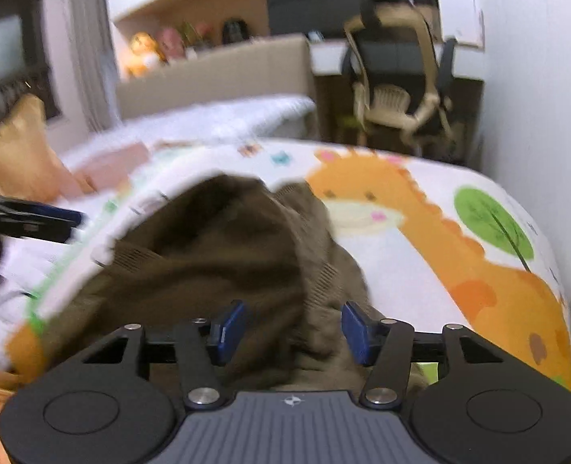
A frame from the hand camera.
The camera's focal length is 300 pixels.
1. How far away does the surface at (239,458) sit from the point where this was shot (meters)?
0.041
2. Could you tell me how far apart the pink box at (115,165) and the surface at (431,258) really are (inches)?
26.7
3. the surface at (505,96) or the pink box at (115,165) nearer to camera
pink box at (115,165)
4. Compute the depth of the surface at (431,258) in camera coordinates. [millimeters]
283
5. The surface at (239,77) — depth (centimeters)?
152.2
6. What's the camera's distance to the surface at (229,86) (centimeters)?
157.0
